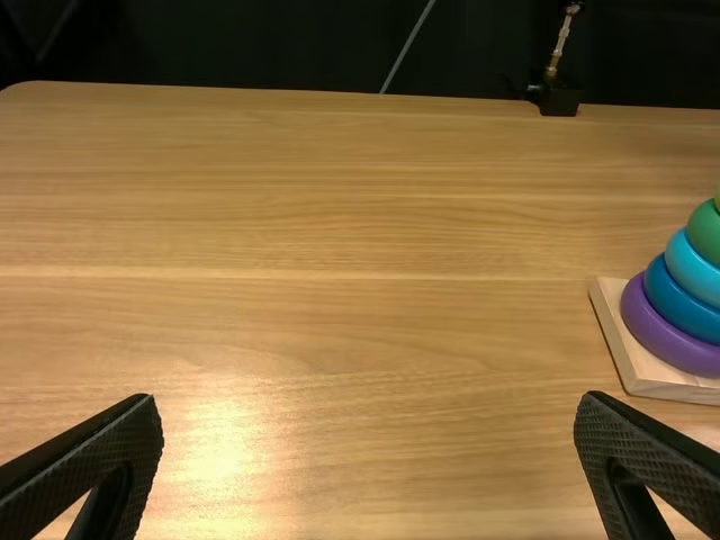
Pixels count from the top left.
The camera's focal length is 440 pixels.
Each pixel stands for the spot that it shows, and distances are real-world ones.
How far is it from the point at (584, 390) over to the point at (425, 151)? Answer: 293 millimetres
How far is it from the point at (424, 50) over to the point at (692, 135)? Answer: 354 millimetres
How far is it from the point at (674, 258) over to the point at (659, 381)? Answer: 67 millimetres
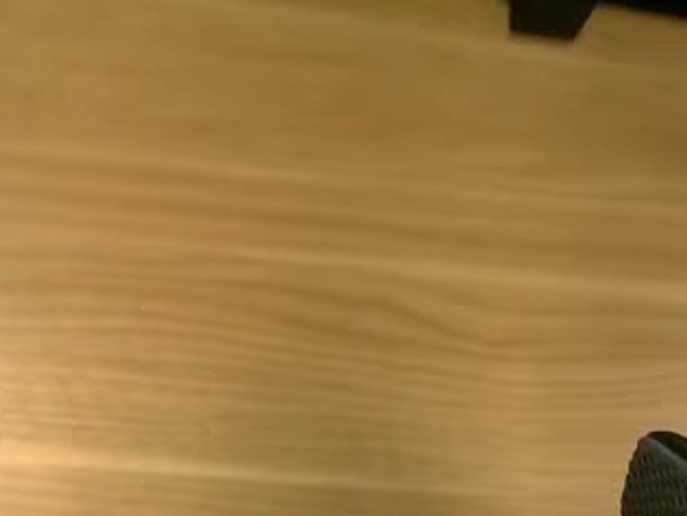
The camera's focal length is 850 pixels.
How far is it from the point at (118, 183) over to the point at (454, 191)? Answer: 180 millimetres
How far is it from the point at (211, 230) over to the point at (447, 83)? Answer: 192 millimetres
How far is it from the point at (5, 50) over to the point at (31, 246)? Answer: 126 millimetres
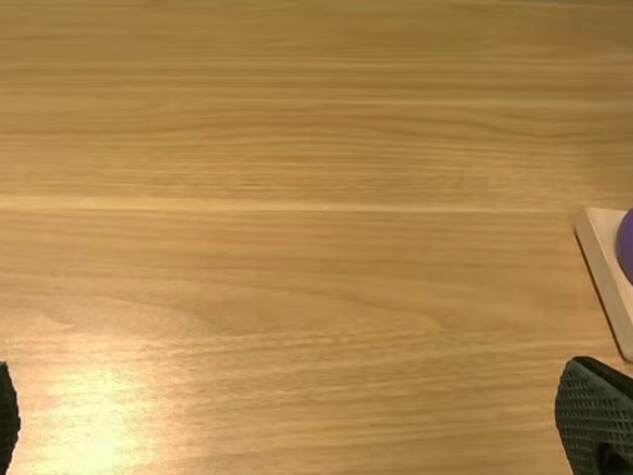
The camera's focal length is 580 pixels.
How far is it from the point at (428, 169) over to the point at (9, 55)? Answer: 311 millimetres
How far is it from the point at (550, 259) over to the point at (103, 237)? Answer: 229 millimetres
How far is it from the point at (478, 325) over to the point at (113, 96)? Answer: 270 millimetres
